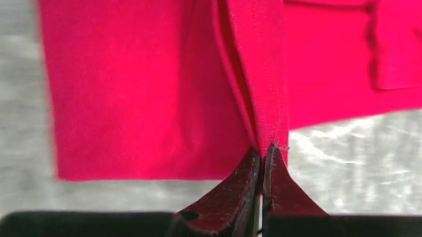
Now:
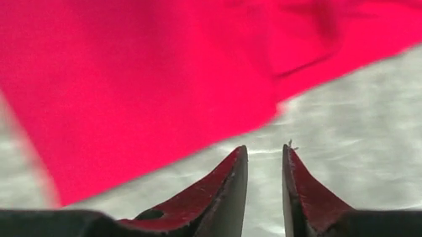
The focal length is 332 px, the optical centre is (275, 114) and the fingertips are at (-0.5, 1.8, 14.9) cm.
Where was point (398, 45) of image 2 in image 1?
out of view
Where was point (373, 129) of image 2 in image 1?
[420, 165]
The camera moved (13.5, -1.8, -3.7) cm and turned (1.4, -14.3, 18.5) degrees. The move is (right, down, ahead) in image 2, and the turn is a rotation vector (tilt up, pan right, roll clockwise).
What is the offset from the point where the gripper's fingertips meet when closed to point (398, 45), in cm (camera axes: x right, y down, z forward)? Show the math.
Match in image 1: out of view, so can't triangulate
Depth by eye ≈ 30.9 cm
Right of the camera = (x - centre x) * depth / focal length = (398 - 275) * 30.9 / 332 = 11.4 cm
Down from the camera = (y - centre y) * depth / focal length = (45 - 114) * 30.9 / 332 = -6.4 cm
From the fingertips = (right, down, depth) - fingertips = (11.4, -6.4, 30.9) - (-0.5, 1.8, 14.9) = (11.9, -8.2, 16.0) cm
Between the fingers? no
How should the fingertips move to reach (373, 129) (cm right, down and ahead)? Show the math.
Match in image 1: (420, 165)
Lens distortion: small
Corrected for the turn = (420, 165) rotated by (-1.4, 14.3, -18.5) degrees = (545, 111)
Disparity in x = 545 - 373 = 172 px
Pixels from centre = 545 - 275 = 270 px
Depth = (focal length * move right - pixels from centre * move ahead) / disparity = (332 * 13.5 - 270 * (-3.7)) / 172 = (4482 - (-999)) / 172 = 5481 / 172 = 31.9 cm
Right of the camera = (x - centre x) * depth / focal length = (373 - 275) * 31.9 / 332 = 9.4 cm
Down from the camera = (y - centre y) * depth / focal length = (129 - 114) * 31.9 / 332 = 1.4 cm
From the fingertips = (right, down, depth) - fingertips = (9.4, 1.4, 31.9) - (-0.5, 1.8, 14.9) = (9.9, -0.4, 17.0) cm
Between the fingers? no
